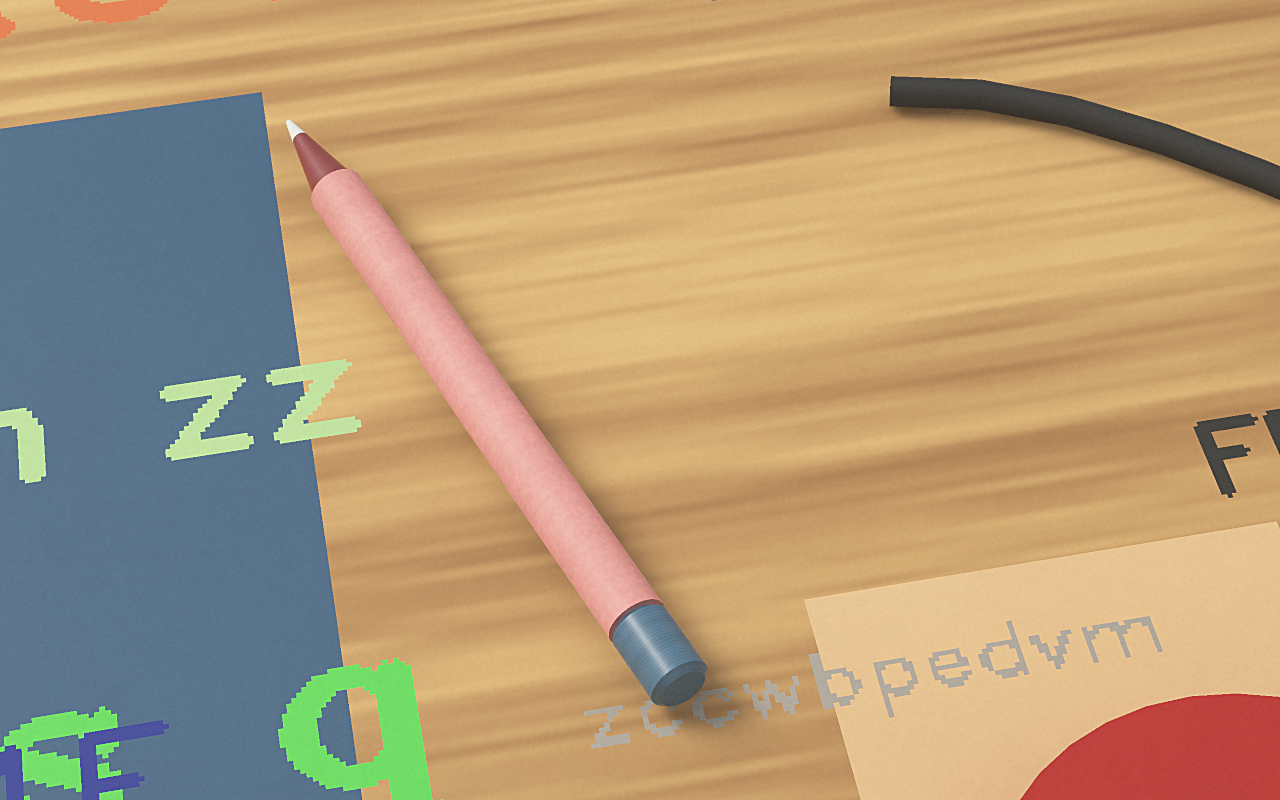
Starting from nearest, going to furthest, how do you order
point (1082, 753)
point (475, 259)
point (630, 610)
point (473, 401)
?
point (1082, 753), point (630, 610), point (473, 401), point (475, 259)

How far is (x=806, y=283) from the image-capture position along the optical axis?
1.331ft

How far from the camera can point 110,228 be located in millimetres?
415

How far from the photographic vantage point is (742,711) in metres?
0.356

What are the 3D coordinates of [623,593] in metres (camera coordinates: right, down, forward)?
(-0.002, 0.026, 0.358)

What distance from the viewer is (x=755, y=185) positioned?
41.9 centimetres

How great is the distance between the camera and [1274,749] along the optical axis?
0.328 m

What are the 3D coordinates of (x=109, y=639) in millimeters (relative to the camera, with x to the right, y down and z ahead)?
(-74, 33, 365)

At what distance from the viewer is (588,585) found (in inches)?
14.20

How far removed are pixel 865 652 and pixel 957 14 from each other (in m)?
0.132

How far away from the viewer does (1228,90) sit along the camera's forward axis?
1.416 feet

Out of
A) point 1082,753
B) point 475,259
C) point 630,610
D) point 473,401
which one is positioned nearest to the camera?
point 1082,753

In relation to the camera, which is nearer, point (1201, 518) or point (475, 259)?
point (1201, 518)

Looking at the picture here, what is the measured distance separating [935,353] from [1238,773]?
93 mm

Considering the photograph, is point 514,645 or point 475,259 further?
point 475,259

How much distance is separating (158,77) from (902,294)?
0.430 ft

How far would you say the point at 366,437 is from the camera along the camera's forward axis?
0.387 metres

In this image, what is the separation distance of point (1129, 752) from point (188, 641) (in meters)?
0.130

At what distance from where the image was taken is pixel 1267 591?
36.7 centimetres

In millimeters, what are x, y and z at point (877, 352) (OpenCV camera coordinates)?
(36, -7, 396)

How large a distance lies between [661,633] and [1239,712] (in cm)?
7.7

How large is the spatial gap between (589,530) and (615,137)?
3.43 inches

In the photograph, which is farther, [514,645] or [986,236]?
[986,236]
